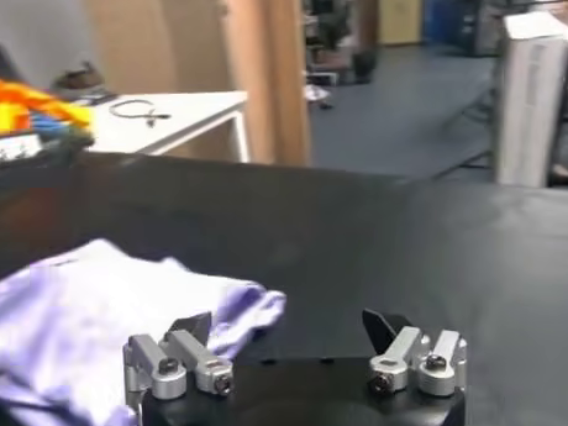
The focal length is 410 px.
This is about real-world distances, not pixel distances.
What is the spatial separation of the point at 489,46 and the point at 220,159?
15.839ft

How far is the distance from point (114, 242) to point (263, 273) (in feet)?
0.751

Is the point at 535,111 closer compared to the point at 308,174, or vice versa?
the point at 308,174

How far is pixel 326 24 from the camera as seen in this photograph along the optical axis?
5.607m

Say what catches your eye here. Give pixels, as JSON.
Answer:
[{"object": "shirt", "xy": [80, 311]}]

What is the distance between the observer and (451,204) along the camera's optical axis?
51.8 centimetres

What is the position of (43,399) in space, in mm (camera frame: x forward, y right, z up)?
(286, -177, -137)

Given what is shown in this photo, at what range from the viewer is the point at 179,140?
111.8cm

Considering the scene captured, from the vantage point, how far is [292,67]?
2228 millimetres

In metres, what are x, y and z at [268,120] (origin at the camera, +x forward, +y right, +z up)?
(2.495, -0.096, 0.562)

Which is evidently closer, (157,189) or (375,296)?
(375,296)

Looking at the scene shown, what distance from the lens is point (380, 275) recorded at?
410 mm

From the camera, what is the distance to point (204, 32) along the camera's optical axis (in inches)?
81.56

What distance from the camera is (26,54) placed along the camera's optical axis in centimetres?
354.4

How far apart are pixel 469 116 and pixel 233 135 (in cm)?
269.1

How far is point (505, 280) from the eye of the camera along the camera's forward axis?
381 millimetres

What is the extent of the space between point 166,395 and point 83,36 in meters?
4.663

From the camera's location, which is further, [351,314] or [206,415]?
[351,314]
